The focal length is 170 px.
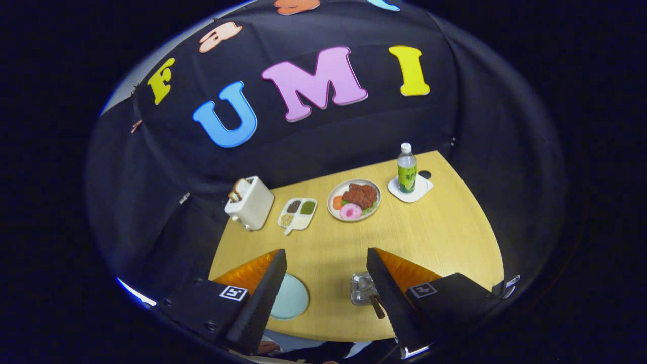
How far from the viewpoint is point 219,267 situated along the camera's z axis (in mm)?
567

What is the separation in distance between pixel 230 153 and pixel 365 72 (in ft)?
2.550

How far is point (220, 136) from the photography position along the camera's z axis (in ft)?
2.168

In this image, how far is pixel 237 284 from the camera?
0.077m

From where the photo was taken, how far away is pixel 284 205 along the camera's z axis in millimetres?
745

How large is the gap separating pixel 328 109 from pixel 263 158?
0.420 metres

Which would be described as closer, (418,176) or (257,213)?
(418,176)

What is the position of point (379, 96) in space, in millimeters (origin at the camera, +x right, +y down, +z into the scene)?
(215, -439, 562)

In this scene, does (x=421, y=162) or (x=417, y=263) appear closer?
(x=417, y=263)

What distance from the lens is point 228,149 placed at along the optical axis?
0.723m

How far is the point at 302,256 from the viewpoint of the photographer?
520 mm

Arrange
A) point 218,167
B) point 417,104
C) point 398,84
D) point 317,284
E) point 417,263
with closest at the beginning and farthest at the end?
point 417,263, point 317,284, point 398,84, point 417,104, point 218,167

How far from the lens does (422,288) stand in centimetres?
6.5

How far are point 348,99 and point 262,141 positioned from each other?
0.444 m

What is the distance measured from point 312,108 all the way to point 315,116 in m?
0.038

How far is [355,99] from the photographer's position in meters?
0.576

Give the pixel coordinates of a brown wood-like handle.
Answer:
(377, 307)

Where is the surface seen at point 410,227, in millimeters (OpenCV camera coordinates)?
(263, 141, 469)
